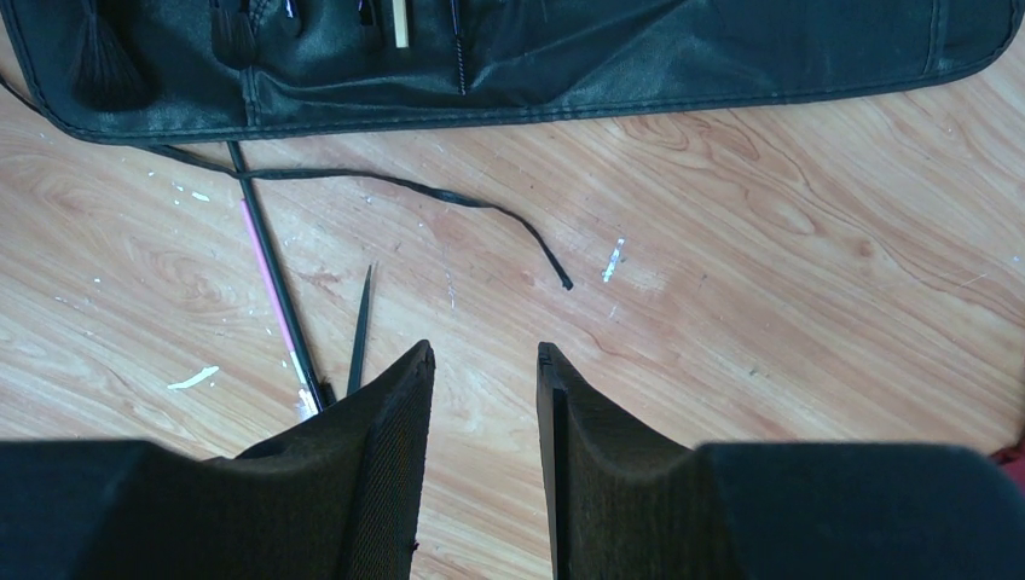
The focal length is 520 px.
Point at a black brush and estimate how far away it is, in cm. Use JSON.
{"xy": [111, 87], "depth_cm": 24.1}
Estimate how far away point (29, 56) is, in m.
0.25
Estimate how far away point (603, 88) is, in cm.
25.1
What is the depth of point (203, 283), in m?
0.28
